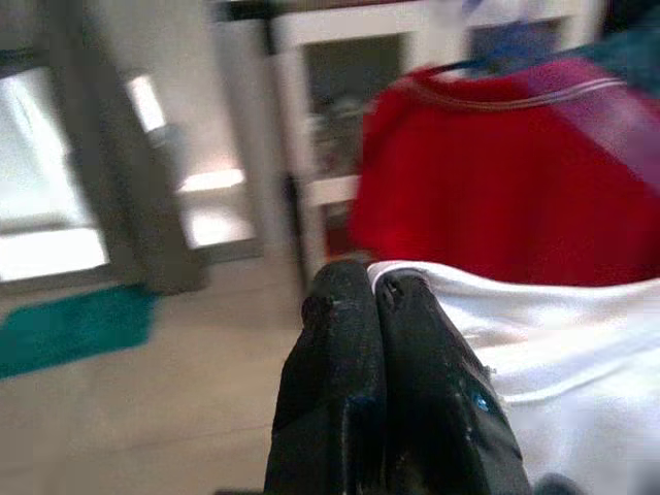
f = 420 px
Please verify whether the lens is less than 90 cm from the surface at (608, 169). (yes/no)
Yes.
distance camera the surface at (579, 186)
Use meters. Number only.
0.409
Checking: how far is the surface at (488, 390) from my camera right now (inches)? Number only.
2.4
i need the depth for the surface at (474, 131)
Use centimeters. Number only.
45.5
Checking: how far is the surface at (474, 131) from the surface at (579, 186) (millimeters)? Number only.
117
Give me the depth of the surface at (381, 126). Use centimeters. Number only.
54.2
